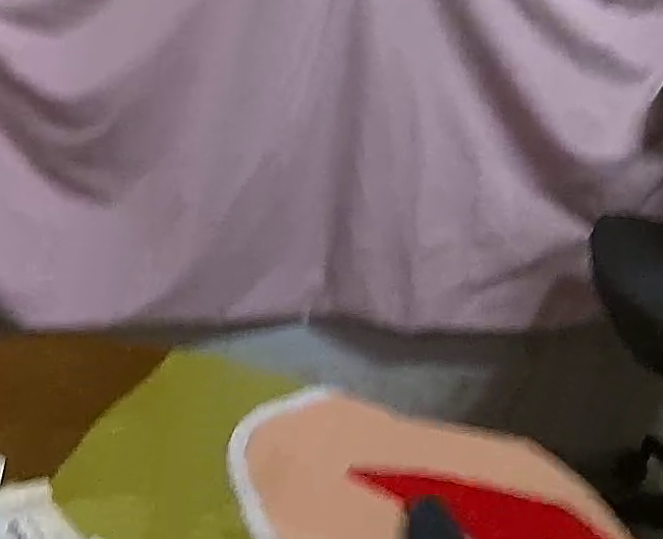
Operator: Depth-wise, which is further back, the spot at (132, 379) or the spot at (199, 337)?
(A) the spot at (199, 337)
(B) the spot at (132, 379)
Robot: A
Operator: How far is the spot at (233, 95) from where the picture was taken?
(A) 142.3 centimetres
(B) 39.8 centimetres
(C) 93.0 centimetres
(D) 60.8 centimetres
Robot: C
Operator: Work out which of the spot at (641, 323) and the spot at (603, 152) is closer to the camera.
(A) the spot at (603, 152)
(B) the spot at (641, 323)
Robot: B
